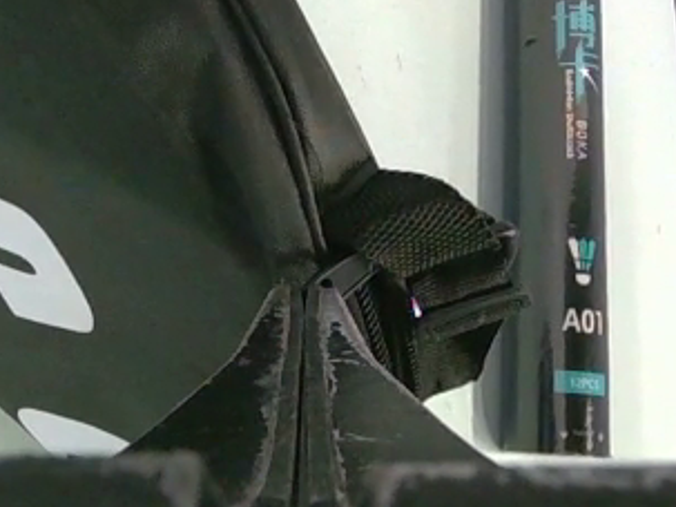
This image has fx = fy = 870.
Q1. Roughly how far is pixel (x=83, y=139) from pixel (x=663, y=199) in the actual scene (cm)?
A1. 75.1 centimeters.

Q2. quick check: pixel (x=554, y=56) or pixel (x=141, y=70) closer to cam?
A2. Pixel (x=141, y=70).

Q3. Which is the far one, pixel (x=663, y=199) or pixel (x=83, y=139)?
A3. Pixel (x=663, y=199).

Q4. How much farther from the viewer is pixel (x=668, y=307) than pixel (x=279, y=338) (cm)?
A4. 68.3 centimeters.

